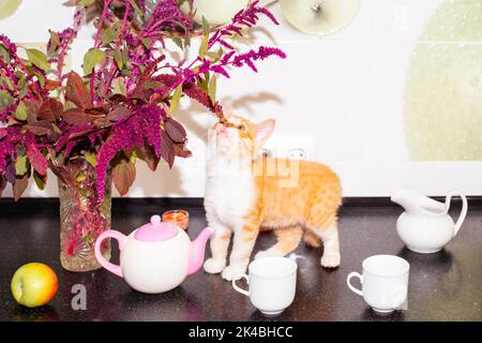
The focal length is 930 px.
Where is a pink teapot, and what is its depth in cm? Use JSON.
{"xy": [155, 255], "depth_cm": 142.2}
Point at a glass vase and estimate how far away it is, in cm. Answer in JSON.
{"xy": [83, 219], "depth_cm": 152.2}
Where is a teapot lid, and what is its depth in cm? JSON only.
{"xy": [155, 230], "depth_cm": 144.3}
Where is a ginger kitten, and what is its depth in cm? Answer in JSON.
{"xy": [266, 199], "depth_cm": 156.1}
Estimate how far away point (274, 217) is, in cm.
157.6
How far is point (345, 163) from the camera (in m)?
1.856
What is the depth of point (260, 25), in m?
1.783
